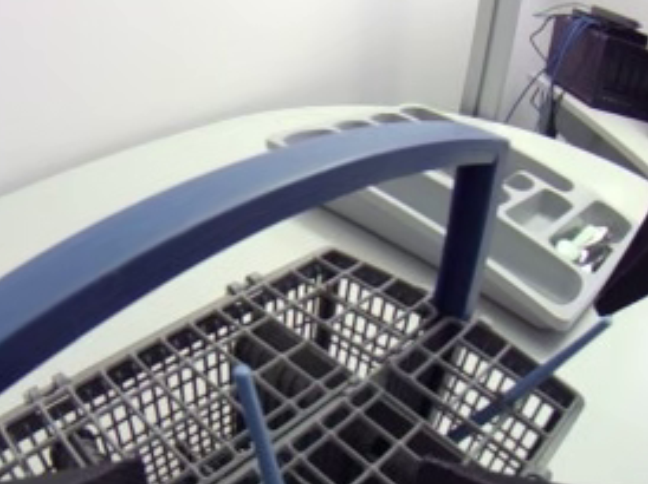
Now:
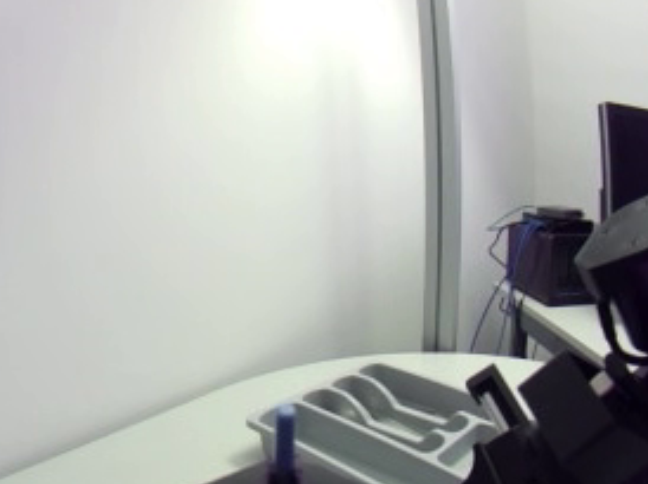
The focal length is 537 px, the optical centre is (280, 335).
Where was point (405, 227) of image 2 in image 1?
out of view
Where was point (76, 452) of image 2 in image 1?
[49, 181]
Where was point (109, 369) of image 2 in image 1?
[97, 83]
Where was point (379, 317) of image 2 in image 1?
[408, 81]
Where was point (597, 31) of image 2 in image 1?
out of view
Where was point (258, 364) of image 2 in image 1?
[273, 99]
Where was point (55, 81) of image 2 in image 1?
out of view
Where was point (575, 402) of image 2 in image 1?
moved
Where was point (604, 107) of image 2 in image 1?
out of view
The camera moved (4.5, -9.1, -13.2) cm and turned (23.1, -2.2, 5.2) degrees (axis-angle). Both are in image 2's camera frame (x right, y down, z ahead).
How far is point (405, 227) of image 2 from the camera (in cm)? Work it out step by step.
In image 1: out of view, so can't triangulate
Estimated depth: about 131.9 cm
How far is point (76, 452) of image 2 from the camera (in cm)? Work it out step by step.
In image 1: (49, 181)
Lens distortion: too large to triangulate
Estimated depth: about 76.1 cm
